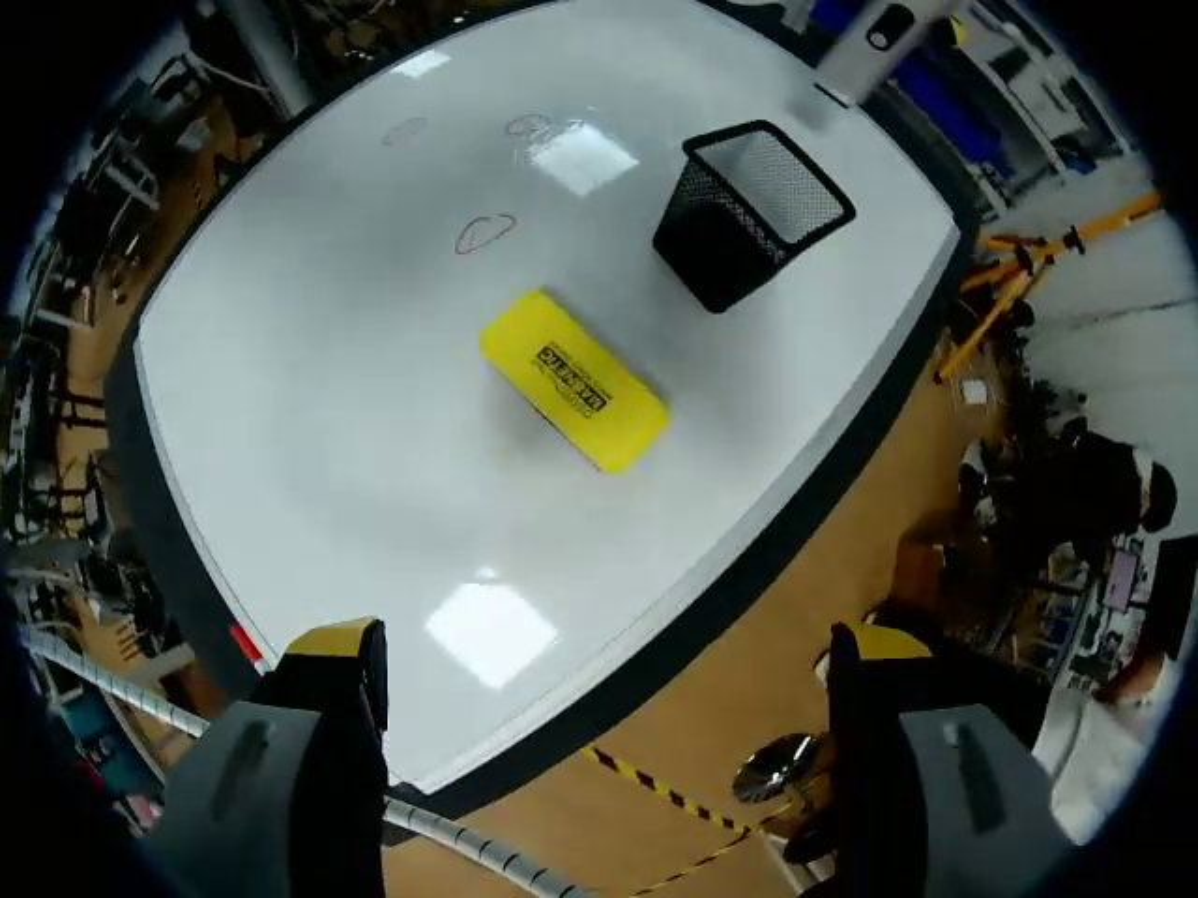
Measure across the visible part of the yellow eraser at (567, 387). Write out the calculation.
Physical size ≈ 4.9 cm
Endpoints: (543, 412), (605, 348)
Size in the image = sqrt((605 - 543)^2 + (412 - 348)^2) = 89 px
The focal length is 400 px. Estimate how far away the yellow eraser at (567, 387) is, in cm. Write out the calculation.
Distance = focal length * physical size / size in the image = 400 * 4.9 / 89 = 22.0 cm
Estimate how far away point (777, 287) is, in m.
0.25
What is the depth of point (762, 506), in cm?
24.5
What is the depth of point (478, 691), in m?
0.22
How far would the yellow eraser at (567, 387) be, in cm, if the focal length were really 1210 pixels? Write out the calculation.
Distance = focal length * physical size / size in the image = 1210 * 4.9 / 89 = 66.6 cm
